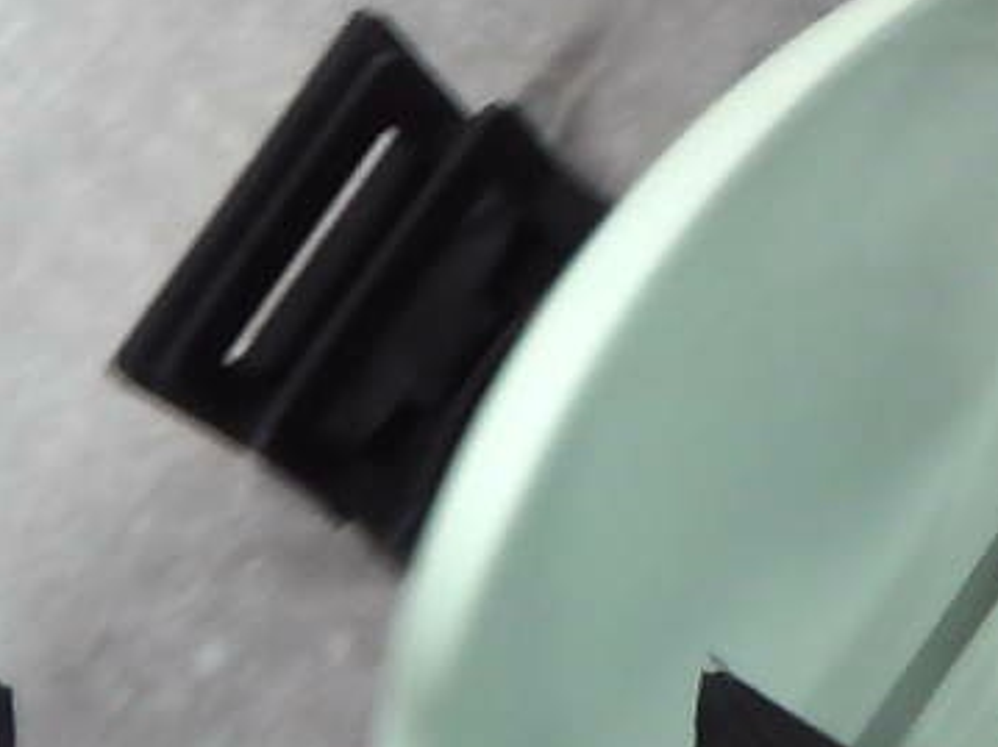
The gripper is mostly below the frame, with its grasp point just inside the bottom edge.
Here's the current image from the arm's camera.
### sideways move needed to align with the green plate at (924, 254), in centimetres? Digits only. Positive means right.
8.4

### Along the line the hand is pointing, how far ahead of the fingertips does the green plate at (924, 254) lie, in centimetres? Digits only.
7.8

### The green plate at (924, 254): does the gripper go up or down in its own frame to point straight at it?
up

